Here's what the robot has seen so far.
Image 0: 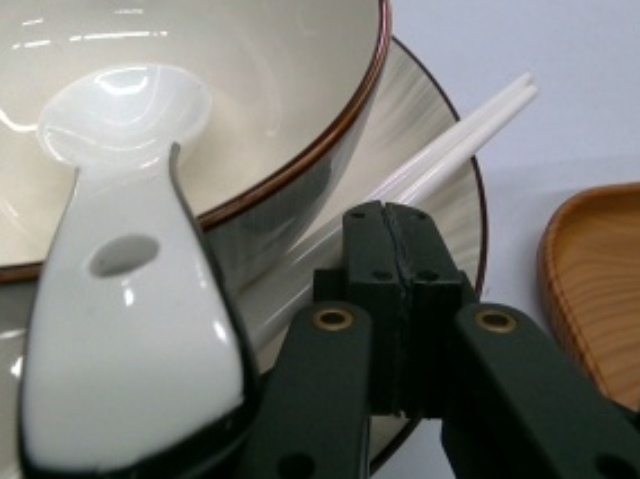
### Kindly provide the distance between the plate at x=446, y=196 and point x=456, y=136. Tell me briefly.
About 20 millimetres, straight-line.

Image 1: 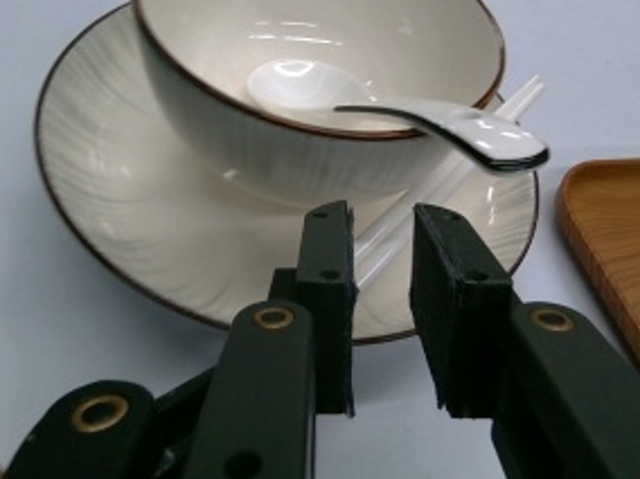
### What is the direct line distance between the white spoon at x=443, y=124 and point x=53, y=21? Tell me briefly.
214 millimetres

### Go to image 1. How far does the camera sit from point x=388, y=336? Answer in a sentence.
Its depth is about 135 millimetres.

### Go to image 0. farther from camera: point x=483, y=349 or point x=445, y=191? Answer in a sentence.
I think point x=445, y=191.

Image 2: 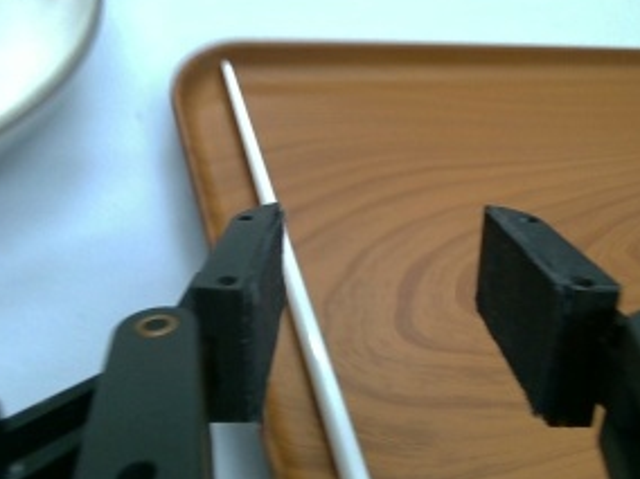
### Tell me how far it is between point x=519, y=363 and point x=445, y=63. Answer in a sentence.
I get 185 millimetres.

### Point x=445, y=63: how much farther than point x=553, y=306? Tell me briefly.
Around 160 millimetres deeper.

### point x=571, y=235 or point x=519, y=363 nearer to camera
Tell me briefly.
point x=519, y=363

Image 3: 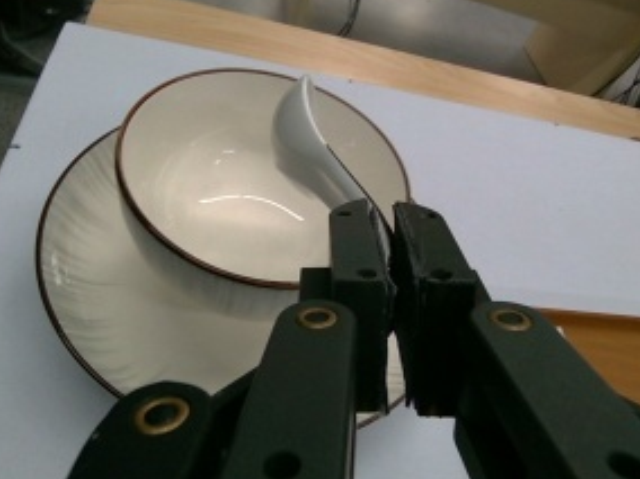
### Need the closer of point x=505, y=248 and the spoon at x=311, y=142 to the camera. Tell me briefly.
The spoon at x=311, y=142, it seems.

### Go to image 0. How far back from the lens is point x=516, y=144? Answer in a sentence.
It's roughly 177 millimetres from the lens.

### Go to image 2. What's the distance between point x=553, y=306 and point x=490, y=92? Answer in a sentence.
That's roughly 188 millimetres.

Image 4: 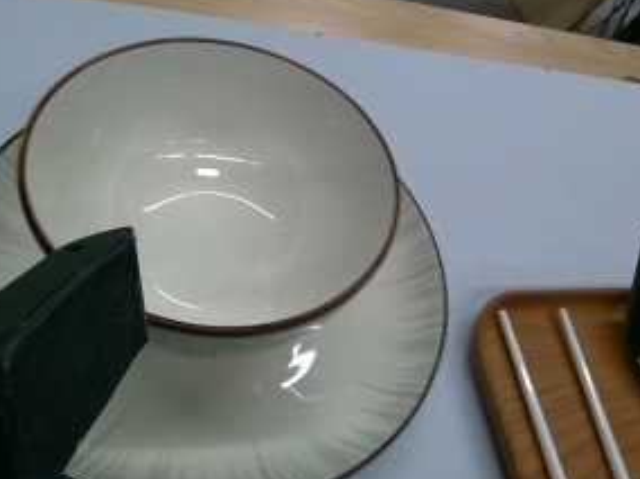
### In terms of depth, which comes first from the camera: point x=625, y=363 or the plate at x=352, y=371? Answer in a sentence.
The plate at x=352, y=371 is nearer.

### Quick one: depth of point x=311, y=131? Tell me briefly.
Around 192 millimetres.

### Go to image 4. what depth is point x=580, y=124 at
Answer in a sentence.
It's roughly 362 millimetres from the lens.

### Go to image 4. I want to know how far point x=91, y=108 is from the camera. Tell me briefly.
164 millimetres or so.

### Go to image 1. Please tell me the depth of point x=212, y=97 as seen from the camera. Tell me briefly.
115 millimetres or so.

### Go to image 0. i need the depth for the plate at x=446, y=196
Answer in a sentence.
Its depth is about 120 millimetres.

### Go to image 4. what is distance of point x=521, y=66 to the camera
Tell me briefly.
Roughly 385 millimetres.

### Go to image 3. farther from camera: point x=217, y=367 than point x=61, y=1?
no

